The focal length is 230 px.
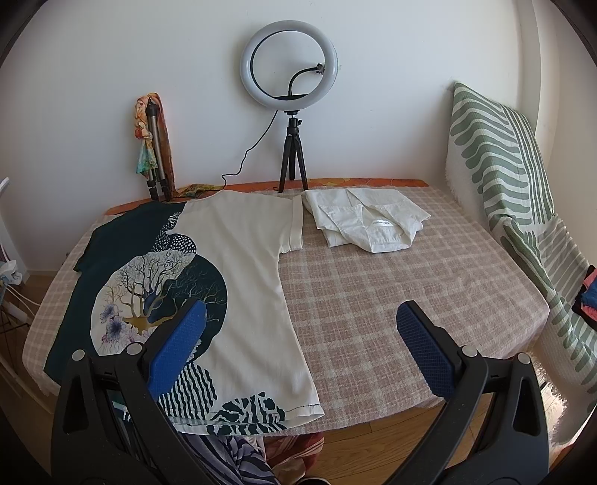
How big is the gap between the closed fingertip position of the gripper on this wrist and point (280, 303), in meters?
0.204

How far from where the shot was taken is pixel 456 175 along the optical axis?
0.622m

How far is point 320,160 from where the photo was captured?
68.7cm

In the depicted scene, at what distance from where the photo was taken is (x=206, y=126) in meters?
0.564

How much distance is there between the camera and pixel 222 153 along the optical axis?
0.621 metres

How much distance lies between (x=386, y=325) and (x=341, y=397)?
0.121 metres

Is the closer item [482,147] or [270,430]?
[270,430]

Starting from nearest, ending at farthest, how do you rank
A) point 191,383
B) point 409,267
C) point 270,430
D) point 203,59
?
point 270,430
point 191,383
point 409,267
point 203,59

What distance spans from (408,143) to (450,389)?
0.794 metres

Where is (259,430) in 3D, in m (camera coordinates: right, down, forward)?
(-0.044, 0.206, 0.178)

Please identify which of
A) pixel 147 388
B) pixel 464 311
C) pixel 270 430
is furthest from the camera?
pixel 464 311

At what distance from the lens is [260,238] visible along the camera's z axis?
0.437 metres

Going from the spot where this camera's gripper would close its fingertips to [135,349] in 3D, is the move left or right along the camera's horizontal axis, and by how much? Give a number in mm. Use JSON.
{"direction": "left", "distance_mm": 60}

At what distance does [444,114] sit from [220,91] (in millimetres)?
736

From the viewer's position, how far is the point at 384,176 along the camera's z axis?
747 millimetres

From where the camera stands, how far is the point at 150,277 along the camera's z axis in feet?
1.165

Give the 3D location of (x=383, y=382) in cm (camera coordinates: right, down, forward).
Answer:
(9.9, 17.4, 22.3)

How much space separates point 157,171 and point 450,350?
2.360 ft

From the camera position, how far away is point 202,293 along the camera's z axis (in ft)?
1.093

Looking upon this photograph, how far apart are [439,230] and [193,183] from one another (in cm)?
70.8

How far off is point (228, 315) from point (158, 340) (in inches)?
9.88

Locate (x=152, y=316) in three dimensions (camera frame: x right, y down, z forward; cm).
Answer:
(-22.8, 12.4, 28.8)

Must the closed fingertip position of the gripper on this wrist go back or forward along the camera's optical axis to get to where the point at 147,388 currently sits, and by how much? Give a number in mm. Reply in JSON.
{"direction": "back", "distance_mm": 84}

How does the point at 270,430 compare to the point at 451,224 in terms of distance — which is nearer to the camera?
the point at 270,430

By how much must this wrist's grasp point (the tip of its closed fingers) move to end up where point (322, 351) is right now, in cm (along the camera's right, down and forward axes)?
(2.7, 10.8, 13.4)

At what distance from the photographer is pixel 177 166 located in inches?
24.30

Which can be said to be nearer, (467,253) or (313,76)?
(467,253)
